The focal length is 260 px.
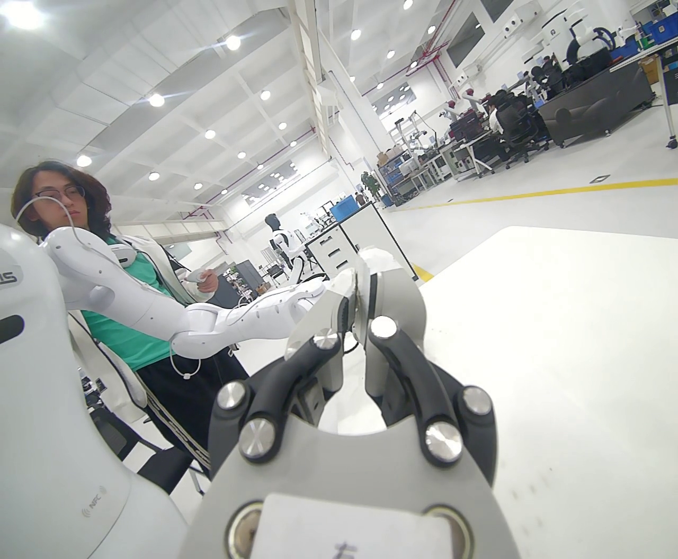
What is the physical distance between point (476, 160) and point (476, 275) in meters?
5.434

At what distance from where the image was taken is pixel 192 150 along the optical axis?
4.760 meters

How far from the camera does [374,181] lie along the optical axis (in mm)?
6653

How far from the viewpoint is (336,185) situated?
6659 millimetres

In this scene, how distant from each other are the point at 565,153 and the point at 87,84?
6.040 metres

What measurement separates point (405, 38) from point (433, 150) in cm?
255.3

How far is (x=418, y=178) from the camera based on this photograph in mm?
6801

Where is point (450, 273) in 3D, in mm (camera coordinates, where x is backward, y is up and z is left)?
(-665, -16, -287)

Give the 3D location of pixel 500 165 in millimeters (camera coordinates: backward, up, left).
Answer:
(-4925, 2027, -3160)

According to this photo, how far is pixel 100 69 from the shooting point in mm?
2463

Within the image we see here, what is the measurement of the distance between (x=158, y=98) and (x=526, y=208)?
4.830m

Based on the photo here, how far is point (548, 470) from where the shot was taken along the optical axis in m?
0.214

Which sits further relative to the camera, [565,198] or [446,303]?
[565,198]

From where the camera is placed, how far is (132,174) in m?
4.297

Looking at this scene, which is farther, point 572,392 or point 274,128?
point 274,128

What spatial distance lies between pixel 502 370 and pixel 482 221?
304.2 cm

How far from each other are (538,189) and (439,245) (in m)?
1.218

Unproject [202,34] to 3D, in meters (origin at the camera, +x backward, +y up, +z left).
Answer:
(-2.830, 2.853, 1.711)

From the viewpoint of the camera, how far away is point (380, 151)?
561.6 centimetres

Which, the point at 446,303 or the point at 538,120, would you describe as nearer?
the point at 446,303

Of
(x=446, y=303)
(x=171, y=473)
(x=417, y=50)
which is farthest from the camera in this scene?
(x=417, y=50)

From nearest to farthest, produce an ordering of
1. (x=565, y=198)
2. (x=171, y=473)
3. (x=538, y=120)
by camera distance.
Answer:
(x=171, y=473) < (x=565, y=198) < (x=538, y=120)

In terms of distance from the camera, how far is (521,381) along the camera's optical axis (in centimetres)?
30.6
